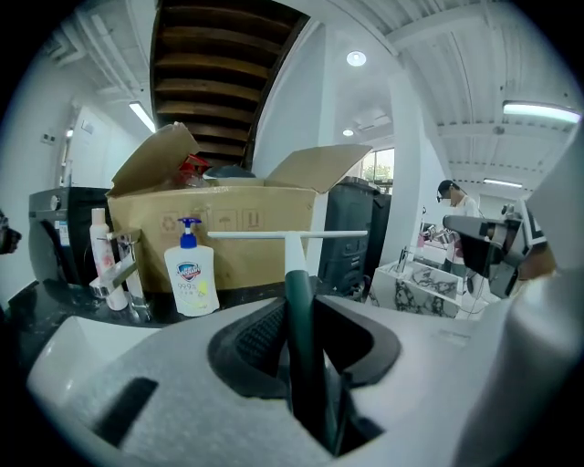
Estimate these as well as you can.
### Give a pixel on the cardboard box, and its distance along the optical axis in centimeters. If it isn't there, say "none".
column 229, row 215, 27.0 centimetres

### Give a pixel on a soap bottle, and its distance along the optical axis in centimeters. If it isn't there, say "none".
column 190, row 274, 20.4 centimetres

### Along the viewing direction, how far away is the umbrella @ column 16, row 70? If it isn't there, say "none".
none

